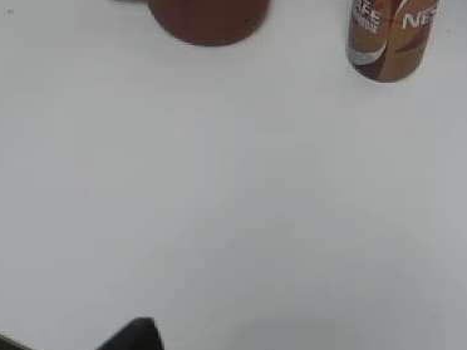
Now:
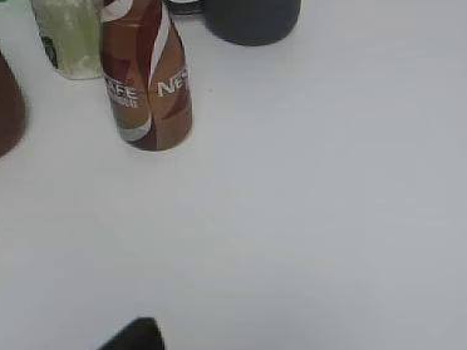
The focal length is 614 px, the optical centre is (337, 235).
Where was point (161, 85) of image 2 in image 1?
[407, 17]
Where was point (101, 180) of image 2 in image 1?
[316, 94]
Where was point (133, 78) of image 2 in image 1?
[383, 2]
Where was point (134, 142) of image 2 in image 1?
[359, 66]
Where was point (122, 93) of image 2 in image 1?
[366, 14]
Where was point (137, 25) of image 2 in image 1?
out of view
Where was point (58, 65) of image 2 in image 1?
out of view
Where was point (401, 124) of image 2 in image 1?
out of view
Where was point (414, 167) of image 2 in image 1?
out of view
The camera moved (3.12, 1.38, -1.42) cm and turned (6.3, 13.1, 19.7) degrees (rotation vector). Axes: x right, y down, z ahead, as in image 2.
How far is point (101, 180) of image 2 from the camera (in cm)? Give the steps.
Same point in image 1: (316, 94)
Lens distortion: small
Without the rotation = (316, 94) rotated by (-6.3, -13.1, -19.7) degrees = (139, 198)
Parallax in x = 139 - 101 = 38 px
Pixels from centre = 139 - 337 = -198 px
Depth = (focal length × move right - pixels from centre × move ahead) / parallax = (614 × 3.12 - (-198) × (-1.42)) / 38 = (1915.68 - 281.16) / 38 = 1634.52 / 38 = 43.0 cm
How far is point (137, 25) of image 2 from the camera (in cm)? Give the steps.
Same point in image 1: out of view, so can't triangulate
Depth by eye ≈ 38.4 cm
